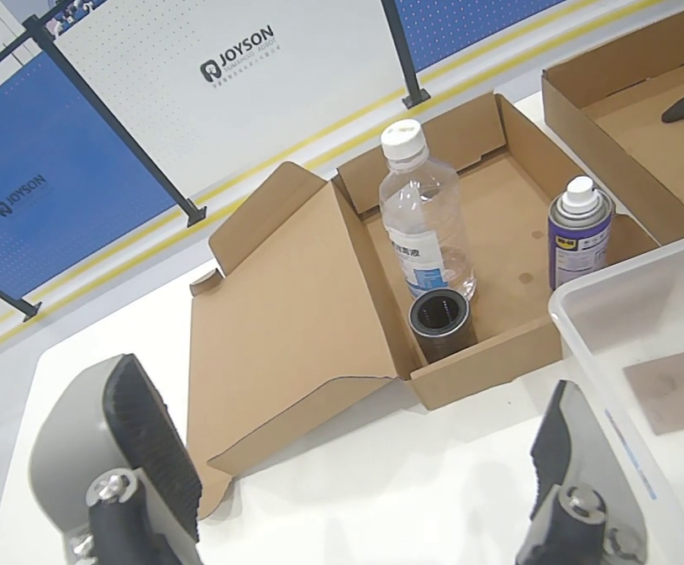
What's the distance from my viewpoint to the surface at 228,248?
0.577 metres

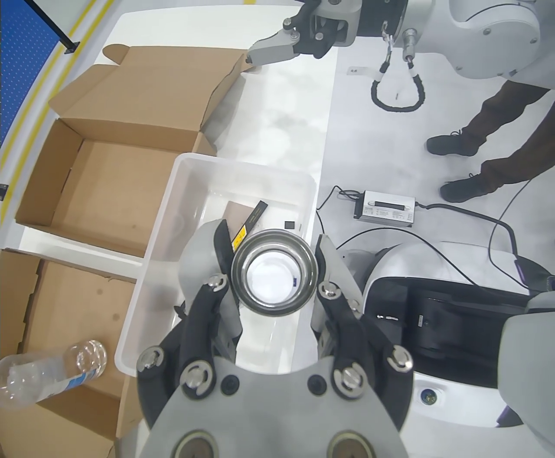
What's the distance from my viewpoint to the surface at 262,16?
0.451 metres

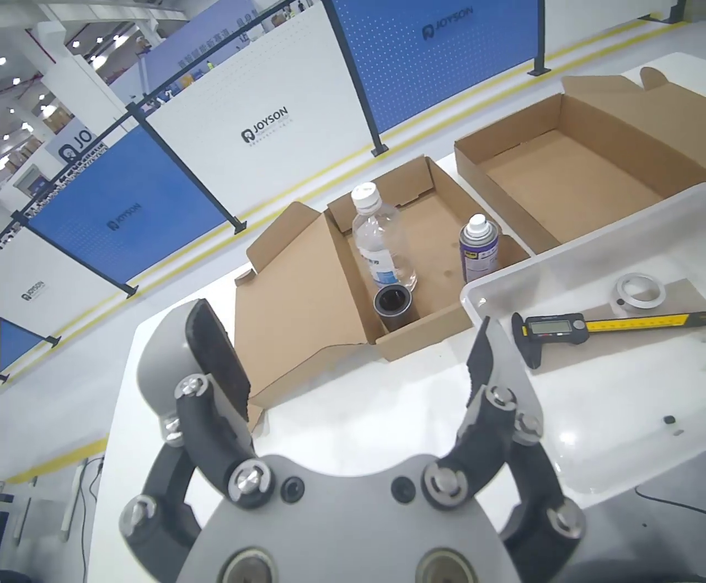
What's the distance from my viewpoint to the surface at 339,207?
0.516 metres

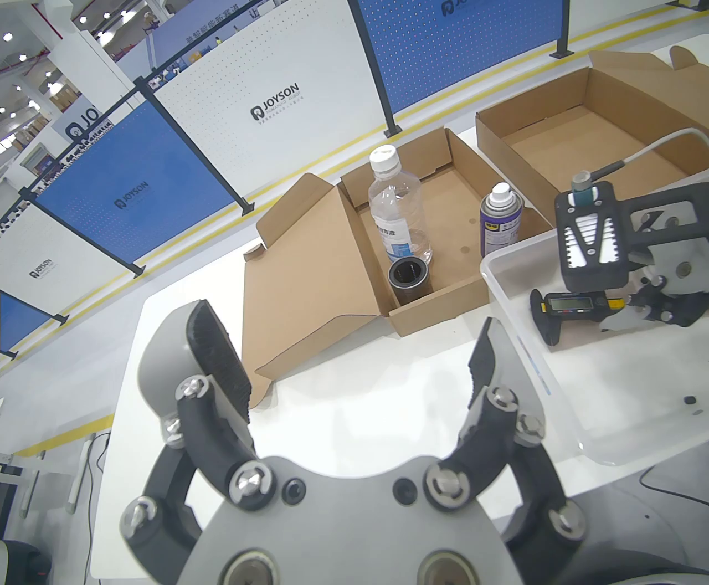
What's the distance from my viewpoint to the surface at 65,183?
2.042 metres

